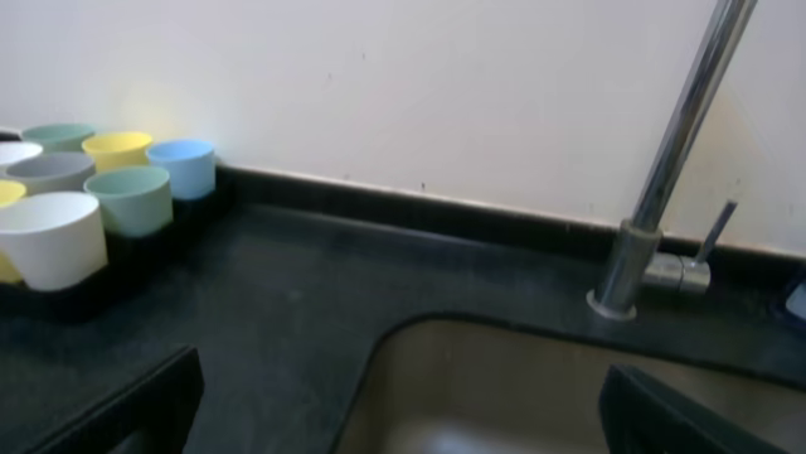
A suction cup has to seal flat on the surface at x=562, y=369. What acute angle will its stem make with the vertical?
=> approximately 7 degrees
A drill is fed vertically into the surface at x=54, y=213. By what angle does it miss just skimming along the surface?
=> approximately 64 degrees
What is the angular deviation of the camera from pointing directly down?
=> approximately 59 degrees
